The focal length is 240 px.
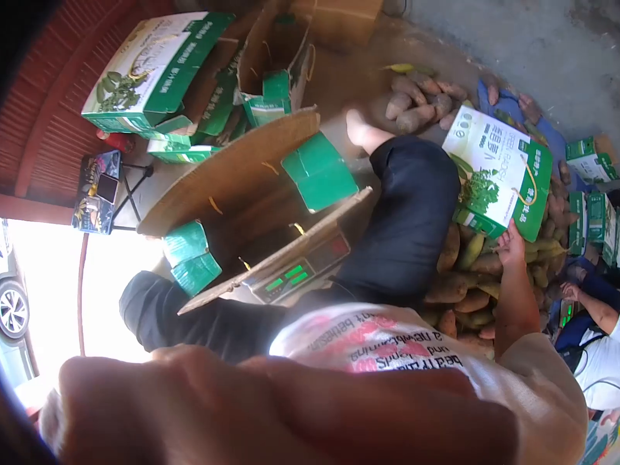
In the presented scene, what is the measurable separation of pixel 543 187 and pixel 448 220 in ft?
1.28

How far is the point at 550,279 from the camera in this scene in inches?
28.87

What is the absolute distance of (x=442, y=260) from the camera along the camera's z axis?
0.70 m

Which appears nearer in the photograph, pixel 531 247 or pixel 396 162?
pixel 396 162

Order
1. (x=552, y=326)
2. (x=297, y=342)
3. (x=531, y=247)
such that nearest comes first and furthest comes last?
(x=297, y=342)
(x=531, y=247)
(x=552, y=326)

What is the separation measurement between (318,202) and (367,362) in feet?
0.87

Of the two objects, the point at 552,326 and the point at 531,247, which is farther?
the point at 552,326

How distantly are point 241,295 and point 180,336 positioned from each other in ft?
1.39

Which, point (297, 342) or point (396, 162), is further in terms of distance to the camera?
point (396, 162)

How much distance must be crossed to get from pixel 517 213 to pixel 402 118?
494mm

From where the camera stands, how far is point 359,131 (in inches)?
25.34

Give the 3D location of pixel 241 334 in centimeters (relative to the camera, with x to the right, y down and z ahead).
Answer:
(-13.5, 19.2, 41.5)

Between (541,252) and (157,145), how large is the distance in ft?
4.84

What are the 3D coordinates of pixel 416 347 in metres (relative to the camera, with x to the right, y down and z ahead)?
(0.106, 0.120, 0.206)

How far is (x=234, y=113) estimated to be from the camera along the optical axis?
1.943ft

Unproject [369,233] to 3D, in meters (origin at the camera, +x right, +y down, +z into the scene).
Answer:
(0.120, 0.002, 0.474)

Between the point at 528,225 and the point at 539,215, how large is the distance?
0.05 meters

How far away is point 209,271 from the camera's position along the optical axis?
0.39 metres

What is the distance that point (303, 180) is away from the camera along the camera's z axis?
402mm

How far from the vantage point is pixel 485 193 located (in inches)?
19.00

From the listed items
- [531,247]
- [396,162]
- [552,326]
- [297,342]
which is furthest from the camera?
[552,326]

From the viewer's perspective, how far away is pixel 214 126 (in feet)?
1.78

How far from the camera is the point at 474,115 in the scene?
1.777 feet
